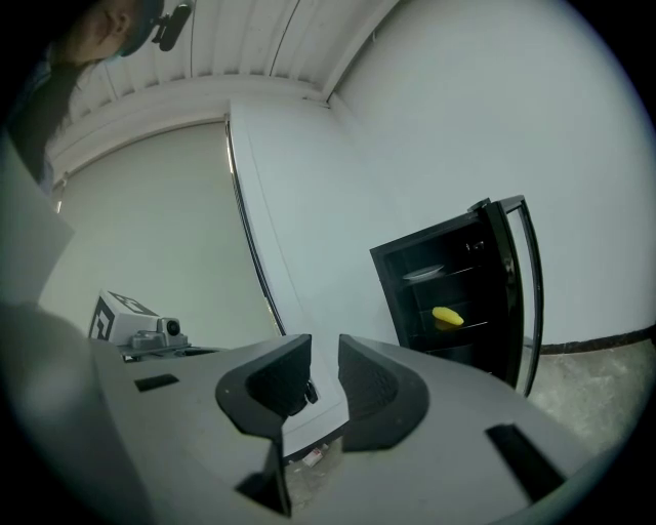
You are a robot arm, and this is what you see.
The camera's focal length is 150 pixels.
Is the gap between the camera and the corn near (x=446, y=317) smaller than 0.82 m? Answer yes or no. Yes.
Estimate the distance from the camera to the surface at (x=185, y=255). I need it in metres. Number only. 0.706
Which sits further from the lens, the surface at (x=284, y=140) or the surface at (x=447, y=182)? surface at (x=284, y=140)
